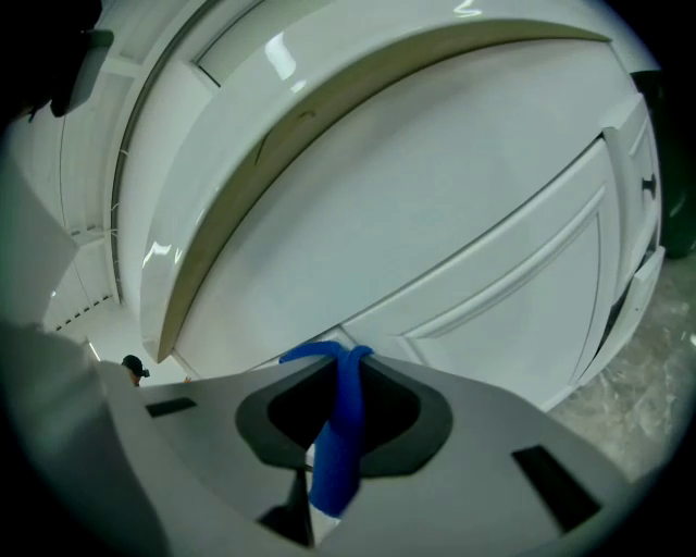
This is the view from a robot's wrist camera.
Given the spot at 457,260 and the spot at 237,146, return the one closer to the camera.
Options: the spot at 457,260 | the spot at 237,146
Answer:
the spot at 237,146
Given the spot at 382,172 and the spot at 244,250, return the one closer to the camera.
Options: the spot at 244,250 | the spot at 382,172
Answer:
the spot at 382,172
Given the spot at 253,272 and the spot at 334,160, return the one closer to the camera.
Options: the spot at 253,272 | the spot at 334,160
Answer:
the spot at 334,160
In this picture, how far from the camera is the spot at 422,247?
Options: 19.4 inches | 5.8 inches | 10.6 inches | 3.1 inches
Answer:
3.1 inches
